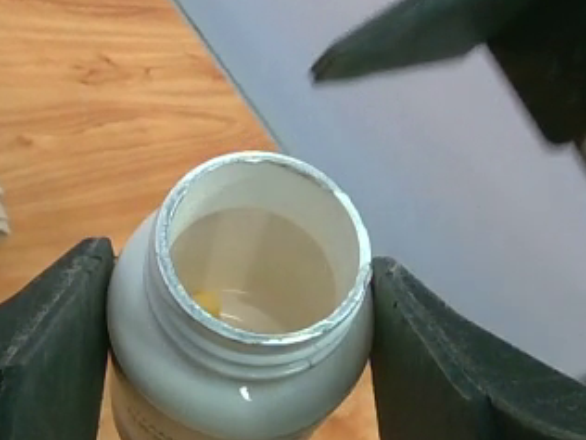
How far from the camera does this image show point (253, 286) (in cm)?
14.3

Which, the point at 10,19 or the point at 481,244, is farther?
the point at 481,244

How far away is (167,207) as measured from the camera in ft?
0.377

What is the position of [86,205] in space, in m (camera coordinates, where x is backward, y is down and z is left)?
(-0.457, -0.010, 0.133)

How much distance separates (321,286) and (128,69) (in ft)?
1.618

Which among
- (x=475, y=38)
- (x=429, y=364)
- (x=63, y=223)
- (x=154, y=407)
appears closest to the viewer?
(x=429, y=364)

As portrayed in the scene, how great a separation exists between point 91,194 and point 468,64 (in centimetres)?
36.9

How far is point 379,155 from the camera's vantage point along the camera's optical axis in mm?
722

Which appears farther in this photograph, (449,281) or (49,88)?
(449,281)

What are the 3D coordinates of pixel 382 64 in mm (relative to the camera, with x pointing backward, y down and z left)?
(-187, -40, -23)

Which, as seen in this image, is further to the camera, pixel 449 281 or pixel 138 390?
pixel 449 281

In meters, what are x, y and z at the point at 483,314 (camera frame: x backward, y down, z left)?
(-0.697, 0.088, -0.177)

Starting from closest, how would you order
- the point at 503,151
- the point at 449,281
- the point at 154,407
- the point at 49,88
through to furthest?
the point at 154,407, the point at 49,88, the point at 503,151, the point at 449,281

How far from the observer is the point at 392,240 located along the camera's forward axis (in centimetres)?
73.1

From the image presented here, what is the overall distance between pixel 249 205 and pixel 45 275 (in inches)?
1.45

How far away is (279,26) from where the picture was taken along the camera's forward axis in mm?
755

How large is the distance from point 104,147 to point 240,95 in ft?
0.773

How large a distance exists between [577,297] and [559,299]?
0.052ft

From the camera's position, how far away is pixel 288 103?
0.766 metres

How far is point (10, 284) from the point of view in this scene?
382 millimetres

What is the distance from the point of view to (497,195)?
2.193 ft

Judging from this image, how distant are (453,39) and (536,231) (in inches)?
19.44

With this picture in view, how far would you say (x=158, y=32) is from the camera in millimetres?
653
